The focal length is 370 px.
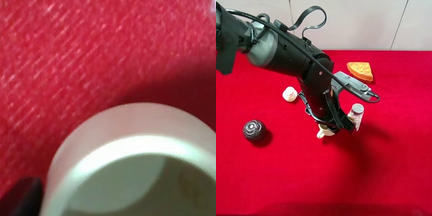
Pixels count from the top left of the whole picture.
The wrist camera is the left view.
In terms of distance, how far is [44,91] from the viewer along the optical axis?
134 mm

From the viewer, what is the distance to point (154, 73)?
13.2 centimetres

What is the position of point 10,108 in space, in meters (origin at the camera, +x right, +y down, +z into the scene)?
(-0.035, 0.000, 0.136)

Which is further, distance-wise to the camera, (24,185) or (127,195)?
(127,195)

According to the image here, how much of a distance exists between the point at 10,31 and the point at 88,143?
0.200 feet

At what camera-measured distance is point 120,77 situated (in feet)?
0.436

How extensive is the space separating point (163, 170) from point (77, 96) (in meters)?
0.039

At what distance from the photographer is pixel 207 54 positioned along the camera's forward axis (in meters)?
0.131

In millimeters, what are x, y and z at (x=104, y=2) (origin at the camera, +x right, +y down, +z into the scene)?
(-1, -37, 128)

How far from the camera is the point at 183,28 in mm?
129

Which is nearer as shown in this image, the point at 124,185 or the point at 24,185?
the point at 24,185

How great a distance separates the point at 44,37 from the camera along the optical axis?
0.428 feet

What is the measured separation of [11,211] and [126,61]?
67 millimetres

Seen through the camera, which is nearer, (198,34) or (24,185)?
(24,185)

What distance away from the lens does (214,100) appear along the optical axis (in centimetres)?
13.4

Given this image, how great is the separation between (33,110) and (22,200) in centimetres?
5.2

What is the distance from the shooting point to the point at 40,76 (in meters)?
0.133
